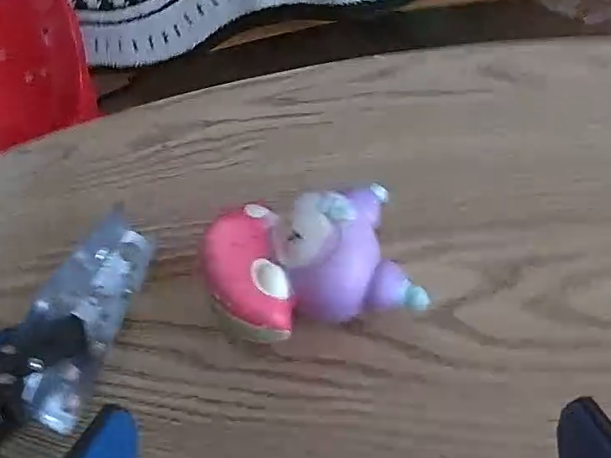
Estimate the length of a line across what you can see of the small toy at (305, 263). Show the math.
Actual size ≈ 6.0 cm
Edge pixels: (207, 283), (380, 248)
Size in pixels = sqrt((380 - 207)^2 + (283 - 248)^2) = 177 px
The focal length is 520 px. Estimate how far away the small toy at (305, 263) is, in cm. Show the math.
Depth = focal length * actual size / size in pixels = 520 * 6.0 / 177 = 17.6 cm
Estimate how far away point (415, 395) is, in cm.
16.7
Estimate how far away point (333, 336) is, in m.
0.191
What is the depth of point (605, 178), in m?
0.208
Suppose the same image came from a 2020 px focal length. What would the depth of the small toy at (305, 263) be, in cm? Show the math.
Depth = focal length * actual size / size in pixels = 2020 * 6.0 / 177 = 68.5 cm
